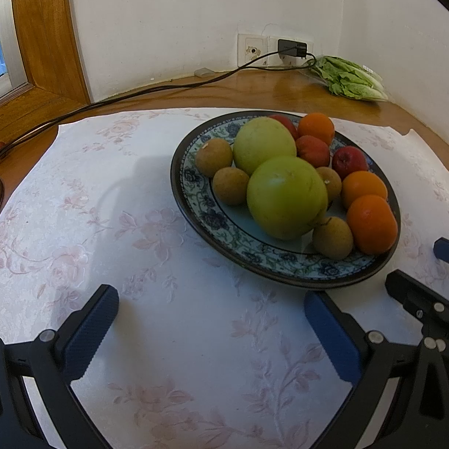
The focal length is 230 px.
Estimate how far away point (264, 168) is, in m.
0.111
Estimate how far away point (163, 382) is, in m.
0.084
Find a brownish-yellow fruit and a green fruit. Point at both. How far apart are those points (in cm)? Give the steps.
Brownish-yellow fruit: pixel (214, 155), depth ≈ 14.3 cm
Green fruit: pixel (286, 192), depth ≈ 10.2 cm
Offset in the image plane ≈ 4.4 cm
Depth offset = 14.3 − 10.2 = 4.1 cm
Straight-line distance = √(offset in the image plane² + depth offset²) = √(4.4² + 4.1²) = 6.0 cm
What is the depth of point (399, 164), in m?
0.194
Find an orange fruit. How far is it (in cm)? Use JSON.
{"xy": [371, 222], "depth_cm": 9.7}
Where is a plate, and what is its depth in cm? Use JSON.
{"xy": [229, 229], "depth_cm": 13.0}
